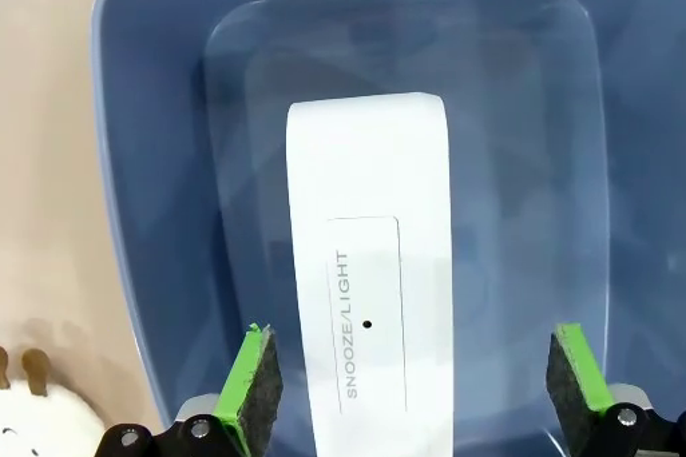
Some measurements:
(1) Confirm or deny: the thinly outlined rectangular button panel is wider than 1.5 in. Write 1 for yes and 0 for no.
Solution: 0
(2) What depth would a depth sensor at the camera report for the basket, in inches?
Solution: roughly 5.4 in
